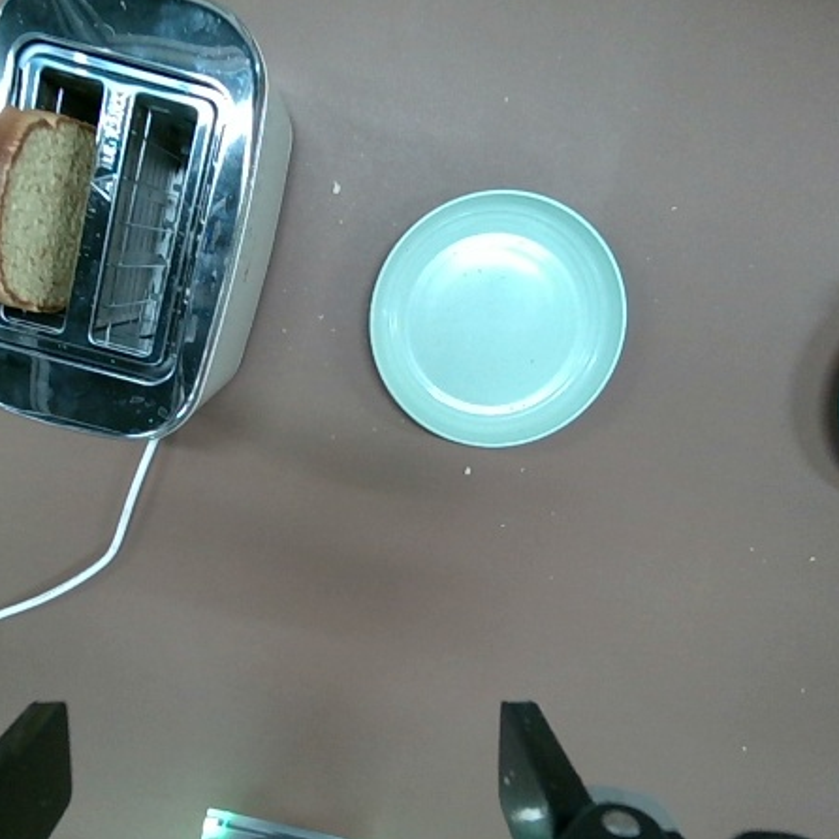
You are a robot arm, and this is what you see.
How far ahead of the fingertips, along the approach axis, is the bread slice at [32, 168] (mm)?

220 mm

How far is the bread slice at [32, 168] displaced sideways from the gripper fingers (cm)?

Left: 14.3 cm

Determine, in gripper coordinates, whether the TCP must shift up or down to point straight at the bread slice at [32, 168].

Up

